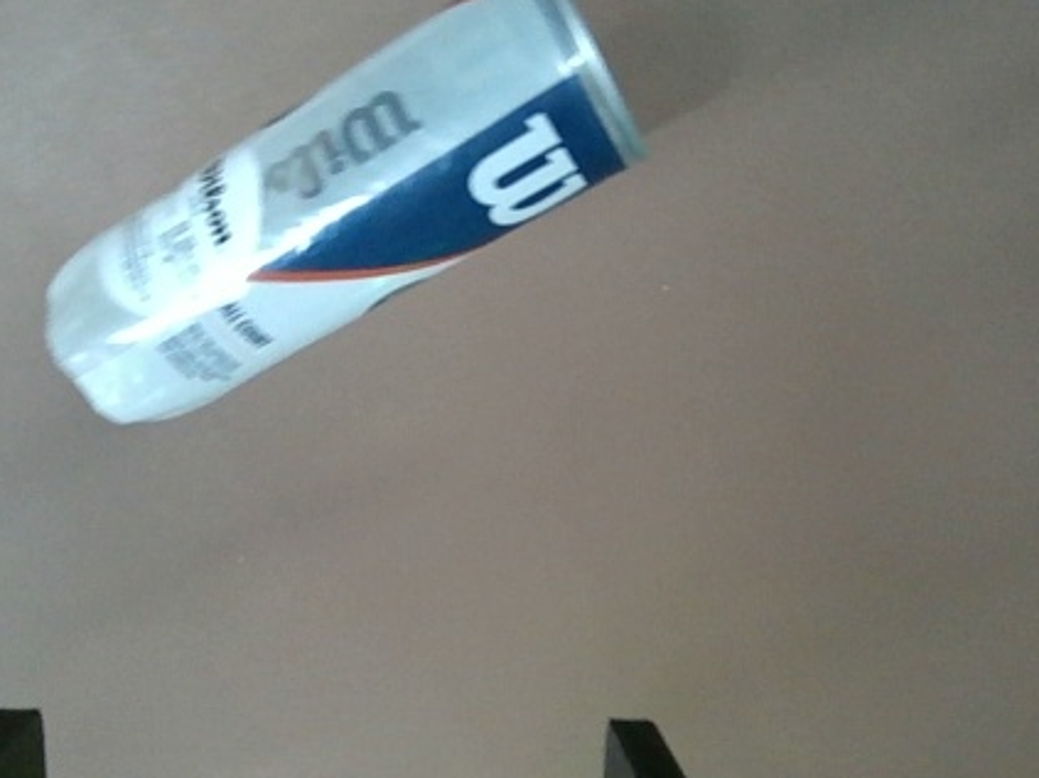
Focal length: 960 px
Q: Check the length of the Wilson can at (490,114).
A: Approx. 210 mm.
Q: I need the width of the Wilson can at (490,114).
A: Approx. 67 mm.
